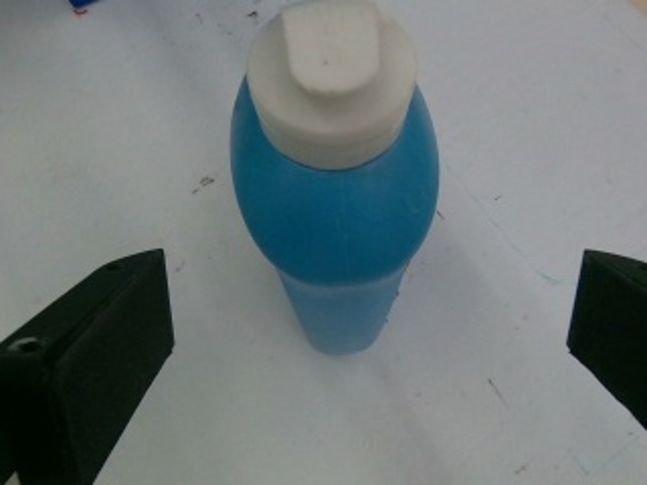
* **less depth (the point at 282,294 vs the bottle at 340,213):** The bottle at 340,213
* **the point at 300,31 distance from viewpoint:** 0.072 metres
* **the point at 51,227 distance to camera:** 0.280 metres
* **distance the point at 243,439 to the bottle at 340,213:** 0.184 metres
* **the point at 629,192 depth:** 0.274 metres
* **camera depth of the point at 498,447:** 0.228 metres
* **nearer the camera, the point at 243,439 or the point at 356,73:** The point at 356,73
